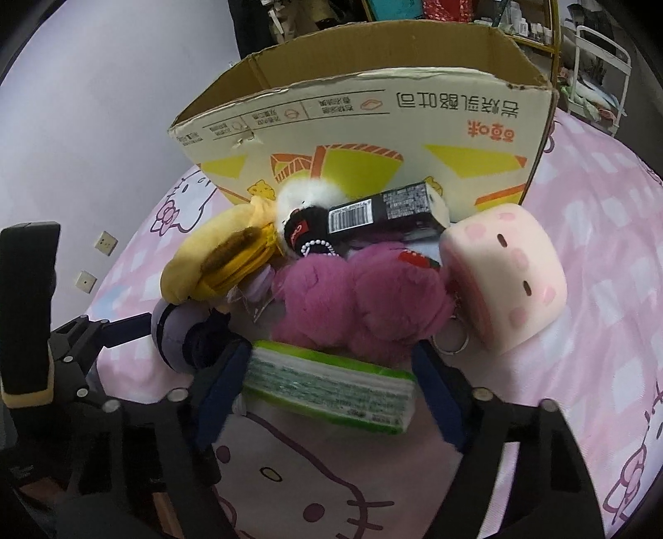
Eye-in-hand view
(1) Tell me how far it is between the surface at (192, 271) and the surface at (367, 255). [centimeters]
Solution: 10.7
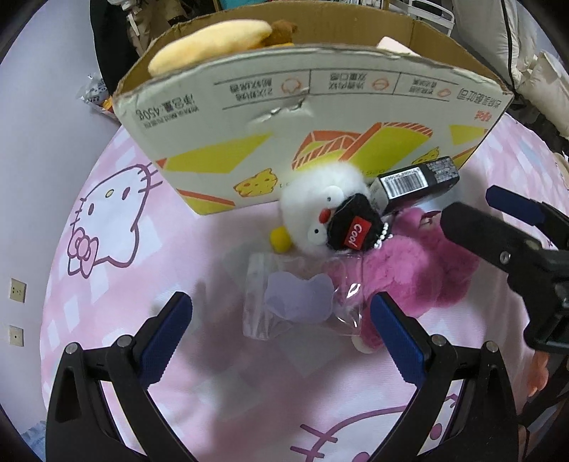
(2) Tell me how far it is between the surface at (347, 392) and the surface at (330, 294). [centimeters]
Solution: 7.1
